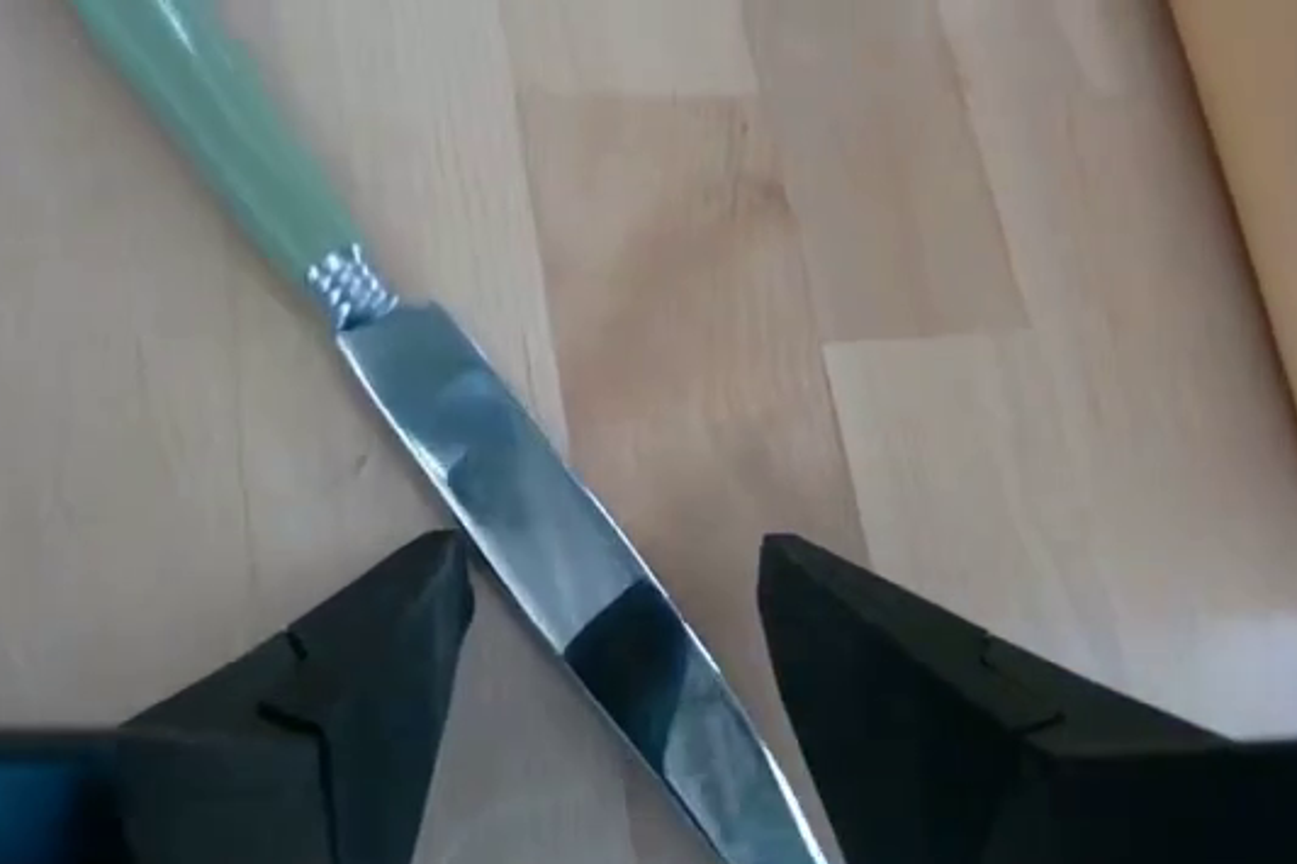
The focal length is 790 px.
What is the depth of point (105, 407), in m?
0.10
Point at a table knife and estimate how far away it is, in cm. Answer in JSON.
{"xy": [497, 524], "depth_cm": 10.2}
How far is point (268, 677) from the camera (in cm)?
6.5
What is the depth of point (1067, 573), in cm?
12.3
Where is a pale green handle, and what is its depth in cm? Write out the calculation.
Pixel: (217, 135)
Edge pixels: (180, 147), (264, 85)
Size in the image = sqrt((264 - 180)^2 + (147 - 85)^2) = 104 px
Real size ≈ 1.4 cm
Distance = focal length * real size / size in the image = 790 * 1.4 / 104 = 10.6 cm
